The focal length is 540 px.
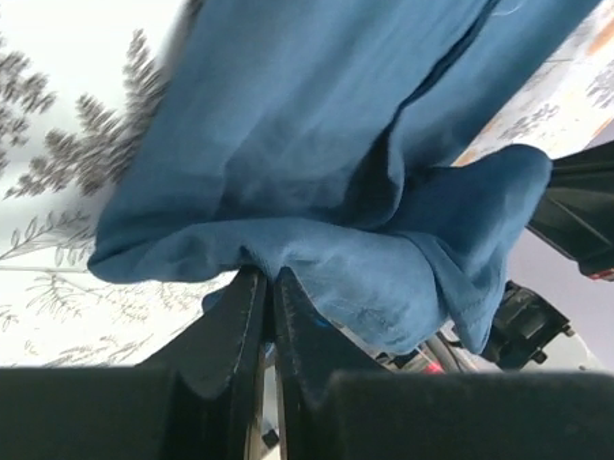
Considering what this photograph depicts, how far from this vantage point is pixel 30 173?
0.428 ft

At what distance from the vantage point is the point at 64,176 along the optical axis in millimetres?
139

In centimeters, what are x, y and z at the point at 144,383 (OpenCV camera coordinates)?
(-1.0, 1.0, 3.3)

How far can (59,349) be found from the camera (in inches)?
8.28

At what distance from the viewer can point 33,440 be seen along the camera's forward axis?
31 millimetres

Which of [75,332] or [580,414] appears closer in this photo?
[580,414]

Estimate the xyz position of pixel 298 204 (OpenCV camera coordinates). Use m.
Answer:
(-0.004, -0.011, 0.231)

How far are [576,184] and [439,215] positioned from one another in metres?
0.09

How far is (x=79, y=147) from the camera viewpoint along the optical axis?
0.14 metres

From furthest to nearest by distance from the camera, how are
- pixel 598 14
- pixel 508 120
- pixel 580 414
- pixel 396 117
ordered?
pixel 508 120, pixel 598 14, pixel 396 117, pixel 580 414

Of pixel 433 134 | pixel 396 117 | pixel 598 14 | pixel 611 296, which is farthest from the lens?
pixel 611 296

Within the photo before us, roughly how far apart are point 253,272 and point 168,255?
1.40 inches

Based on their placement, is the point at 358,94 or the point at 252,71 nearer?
the point at 252,71

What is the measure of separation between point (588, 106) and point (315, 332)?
54.4cm

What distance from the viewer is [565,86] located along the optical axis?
417mm

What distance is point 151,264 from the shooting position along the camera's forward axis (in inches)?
6.20

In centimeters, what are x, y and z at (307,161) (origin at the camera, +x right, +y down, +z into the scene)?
(0.0, -2.7, 21.2)

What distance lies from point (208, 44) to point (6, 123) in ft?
0.17

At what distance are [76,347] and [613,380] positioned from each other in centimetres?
22.1

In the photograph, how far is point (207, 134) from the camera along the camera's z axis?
0.512 feet

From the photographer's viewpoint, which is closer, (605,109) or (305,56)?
(305,56)

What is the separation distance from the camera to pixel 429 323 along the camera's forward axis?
0.22 m

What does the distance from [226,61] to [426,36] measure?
0.10 meters
